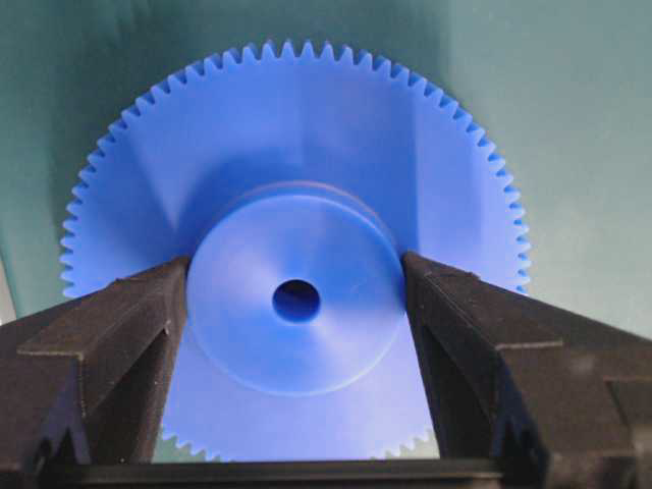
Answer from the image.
Q1. depth of the point at <638, 279>
(in millimetres) A rough figure will do.
A1. Roughly 198 mm from the viewpoint.

Q2. Estimate the distance from the camera to the point at <556, 60>. (in millimetres) A rough figure will do.
A2. Close to 175 mm.

Q3. The point at <507, 167>: how much farther than the point at <120, 449>? (in millimetres) A rough figure will do.
A3. Close to 62 mm.

